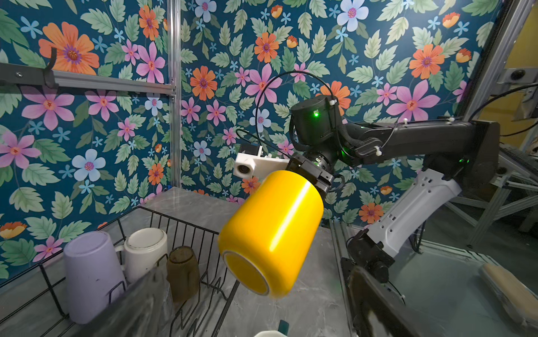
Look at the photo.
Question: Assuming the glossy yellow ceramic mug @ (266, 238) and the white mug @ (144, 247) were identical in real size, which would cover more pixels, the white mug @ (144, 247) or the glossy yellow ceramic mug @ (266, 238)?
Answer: the glossy yellow ceramic mug

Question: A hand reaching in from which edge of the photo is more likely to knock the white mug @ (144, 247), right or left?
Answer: left

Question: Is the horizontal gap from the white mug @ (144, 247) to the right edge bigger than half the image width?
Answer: yes

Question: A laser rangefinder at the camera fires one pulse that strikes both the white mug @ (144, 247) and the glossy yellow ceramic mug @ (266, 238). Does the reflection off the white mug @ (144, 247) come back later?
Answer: yes

